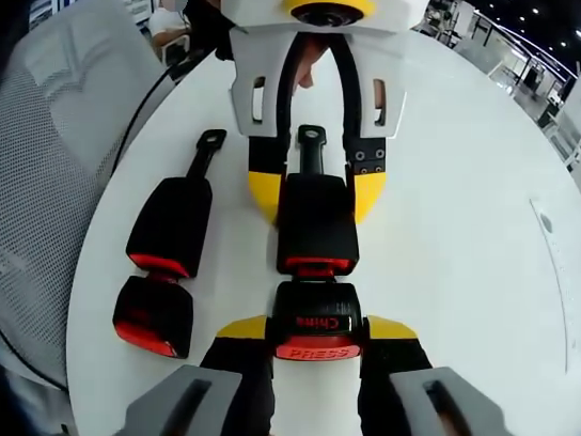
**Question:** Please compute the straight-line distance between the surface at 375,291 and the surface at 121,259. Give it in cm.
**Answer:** About 20.7cm, straight-line.

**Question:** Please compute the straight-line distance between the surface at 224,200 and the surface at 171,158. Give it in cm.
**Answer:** About 9.0cm, straight-line.

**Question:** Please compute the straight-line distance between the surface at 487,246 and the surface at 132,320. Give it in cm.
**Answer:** About 31.8cm, straight-line.

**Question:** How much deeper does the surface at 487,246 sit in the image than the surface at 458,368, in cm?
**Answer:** 6.3cm.

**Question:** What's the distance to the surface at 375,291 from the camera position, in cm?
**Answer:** About 15.1cm from the camera.

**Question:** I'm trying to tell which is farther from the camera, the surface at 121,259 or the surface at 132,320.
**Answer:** The surface at 121,259 is more distant.

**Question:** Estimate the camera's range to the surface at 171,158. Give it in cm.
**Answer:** I'd say 21.2cm.

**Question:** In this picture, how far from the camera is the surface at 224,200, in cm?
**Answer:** The depth is 18.6cm.

